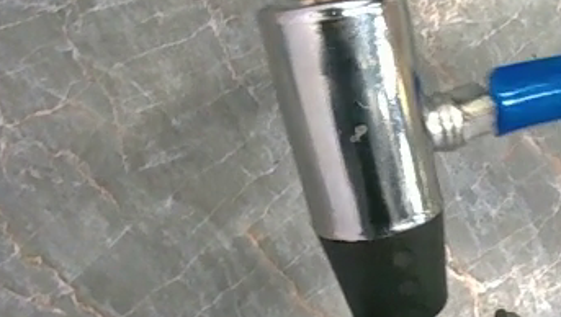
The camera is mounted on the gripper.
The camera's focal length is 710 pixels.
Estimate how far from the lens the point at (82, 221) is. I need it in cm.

22.0

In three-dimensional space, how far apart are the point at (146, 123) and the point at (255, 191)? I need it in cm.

3.7

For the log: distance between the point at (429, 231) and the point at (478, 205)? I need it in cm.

12.2

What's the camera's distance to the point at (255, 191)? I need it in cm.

22.7

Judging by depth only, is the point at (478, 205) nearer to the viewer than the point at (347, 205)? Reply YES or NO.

NO.

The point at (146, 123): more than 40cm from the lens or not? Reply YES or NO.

NO.

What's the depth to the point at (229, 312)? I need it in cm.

22.1

